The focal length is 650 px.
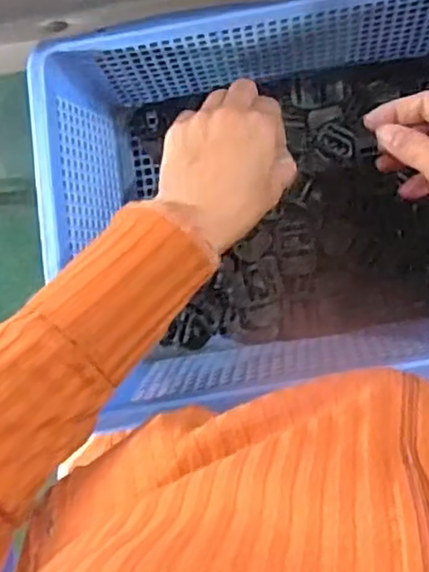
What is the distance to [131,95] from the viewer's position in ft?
1.526

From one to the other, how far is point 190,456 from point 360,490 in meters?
0.090

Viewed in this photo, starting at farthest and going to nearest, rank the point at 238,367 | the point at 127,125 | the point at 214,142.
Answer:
the point at 127,125 > the point at 238,367 > the point at 214,142

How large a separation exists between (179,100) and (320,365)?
22.7 centimetres

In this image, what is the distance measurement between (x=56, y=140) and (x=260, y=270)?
166 millimetres

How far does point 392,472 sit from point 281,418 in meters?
0.070

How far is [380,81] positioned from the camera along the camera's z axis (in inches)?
17.83

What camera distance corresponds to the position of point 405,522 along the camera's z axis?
0.212 meters

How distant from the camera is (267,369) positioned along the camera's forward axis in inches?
15.94

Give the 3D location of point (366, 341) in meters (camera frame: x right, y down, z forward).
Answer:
(0.097, 0.033, 0.420)

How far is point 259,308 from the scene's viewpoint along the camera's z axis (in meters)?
0.466

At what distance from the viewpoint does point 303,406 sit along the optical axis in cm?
30.2

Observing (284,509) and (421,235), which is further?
(421,235)

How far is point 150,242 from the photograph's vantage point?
34.4 cm

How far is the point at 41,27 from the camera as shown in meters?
0.374

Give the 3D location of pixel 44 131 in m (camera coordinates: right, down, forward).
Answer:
(-0.104, -0.096, 0.394)

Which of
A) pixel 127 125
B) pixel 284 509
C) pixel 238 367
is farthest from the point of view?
pixel 127 125

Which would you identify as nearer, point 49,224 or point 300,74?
point 49,224

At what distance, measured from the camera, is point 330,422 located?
27.6cm

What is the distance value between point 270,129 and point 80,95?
0.452 feet

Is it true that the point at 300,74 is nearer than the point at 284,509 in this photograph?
No

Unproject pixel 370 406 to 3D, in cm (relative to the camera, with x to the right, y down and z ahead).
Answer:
(6.5, 4.8, 28.1)

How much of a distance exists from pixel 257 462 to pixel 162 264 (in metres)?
0.124
